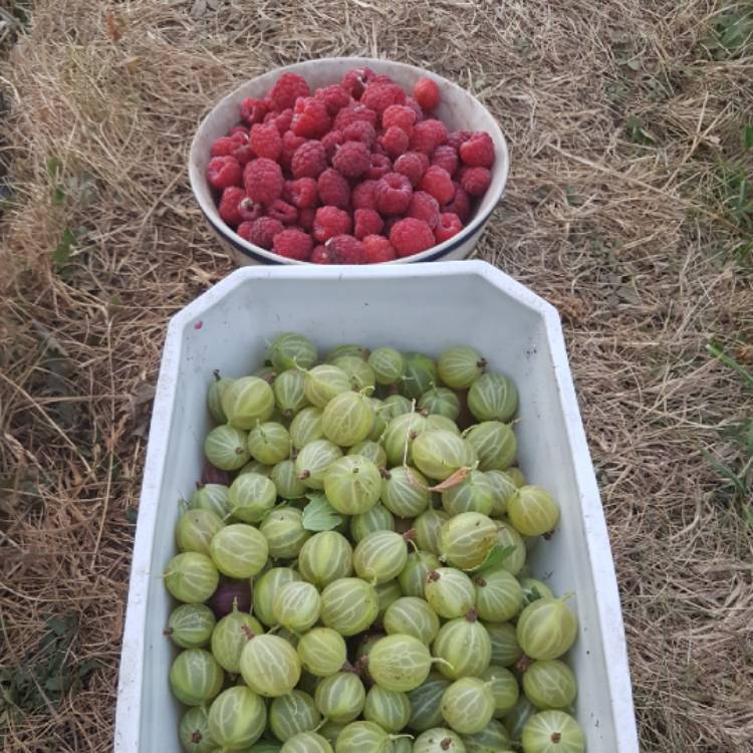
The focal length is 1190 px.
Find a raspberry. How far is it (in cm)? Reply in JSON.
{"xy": [263, 180], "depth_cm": 60.1}
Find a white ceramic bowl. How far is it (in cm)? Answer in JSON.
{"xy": [324, 75], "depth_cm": 66.3}
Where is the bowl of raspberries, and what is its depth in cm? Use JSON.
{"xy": [348, 166], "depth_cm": 59.6}
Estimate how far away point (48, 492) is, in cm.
62.0
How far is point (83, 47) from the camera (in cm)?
81.3
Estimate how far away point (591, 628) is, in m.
0.447
